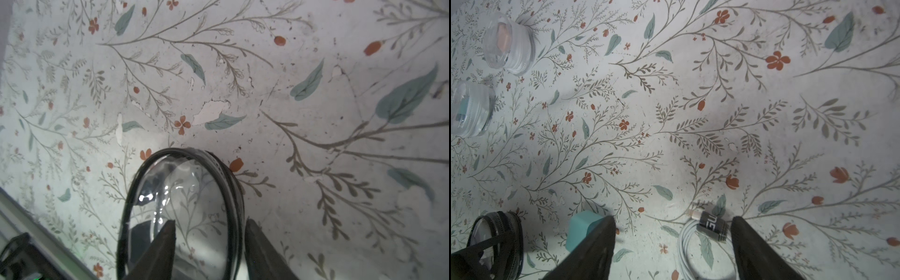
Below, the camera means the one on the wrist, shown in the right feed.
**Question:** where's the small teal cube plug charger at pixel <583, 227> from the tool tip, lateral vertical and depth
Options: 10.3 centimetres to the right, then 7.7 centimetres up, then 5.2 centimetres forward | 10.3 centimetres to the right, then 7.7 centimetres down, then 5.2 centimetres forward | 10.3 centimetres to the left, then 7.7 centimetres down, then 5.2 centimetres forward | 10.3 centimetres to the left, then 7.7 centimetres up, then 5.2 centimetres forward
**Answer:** 10.3 centimetres to the left, then 7.7 centimetres down, then 5.2 centimetres forward

